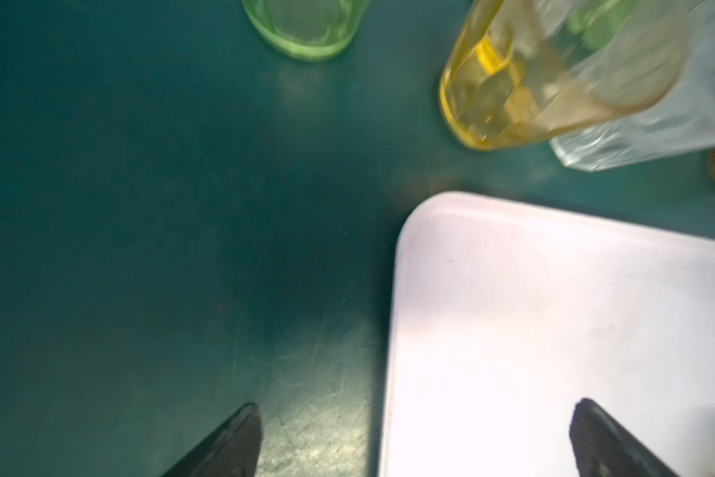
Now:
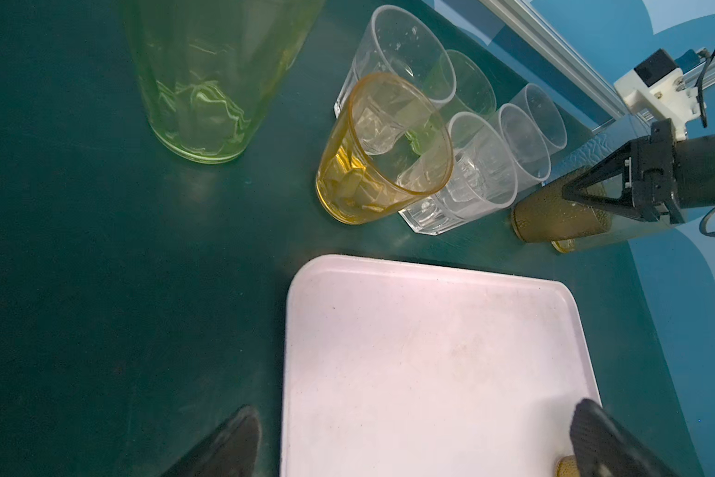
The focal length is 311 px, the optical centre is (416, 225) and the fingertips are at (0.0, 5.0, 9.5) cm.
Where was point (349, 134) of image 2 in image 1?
[508, 4]
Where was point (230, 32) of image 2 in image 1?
out of view
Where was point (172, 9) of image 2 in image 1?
out of view
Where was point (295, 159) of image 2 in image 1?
[416, 53]
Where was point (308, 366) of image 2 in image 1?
[417, 328]
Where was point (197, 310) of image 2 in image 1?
[298, 248]
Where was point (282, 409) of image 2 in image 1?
[387, 375]
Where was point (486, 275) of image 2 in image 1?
[659, 234]
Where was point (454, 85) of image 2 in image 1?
out of view
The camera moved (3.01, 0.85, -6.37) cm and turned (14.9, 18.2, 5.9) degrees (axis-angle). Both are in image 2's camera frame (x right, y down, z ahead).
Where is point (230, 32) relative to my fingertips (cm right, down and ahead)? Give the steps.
In image 1: out of view, so can't triangulate
Depth ≈ 12.4 cm
Right of the camera ≈ -7.5 cm
Down from the camera ≈ -7.2 cm
Offset = (right, down, depth) − fingertips = (-7.5, -7.2, 12.4) − (0.0, 5.0, 9.5) = (-7.5, -12.2, 2.9) cm
Would the fingertips close on that exact spot? no
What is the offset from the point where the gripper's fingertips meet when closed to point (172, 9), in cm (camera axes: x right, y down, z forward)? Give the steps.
In image 1: out of view, so can't triangulate
Depth ≈ 11.6 cm
Right of the camera ≈ -9.1 cm
Down from the camera ≈ -7.6 cm
Offset = (right, down, depth) − fingertips = (-9.1, -7.6, 11.6) − (0.0, 5.0, 9.5) = (-9.1, -12.6, 2.1) cm
Would the fingertips close on that exact spot? no
